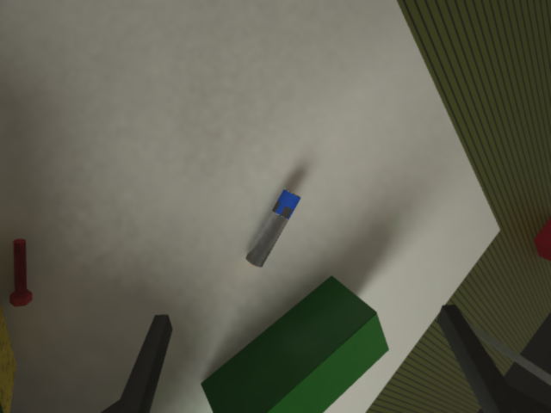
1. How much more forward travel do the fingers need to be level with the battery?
Around 5.7 centimetres.
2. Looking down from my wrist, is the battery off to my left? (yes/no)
Yes.
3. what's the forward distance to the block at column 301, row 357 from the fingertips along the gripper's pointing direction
Around 2.8 centimetres.
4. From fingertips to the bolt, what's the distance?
Around 11.1 centimetres.
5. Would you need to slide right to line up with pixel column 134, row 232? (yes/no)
No.
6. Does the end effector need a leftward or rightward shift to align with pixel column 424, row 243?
Right.
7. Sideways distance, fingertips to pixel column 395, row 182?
7.3 centimetres to the right.
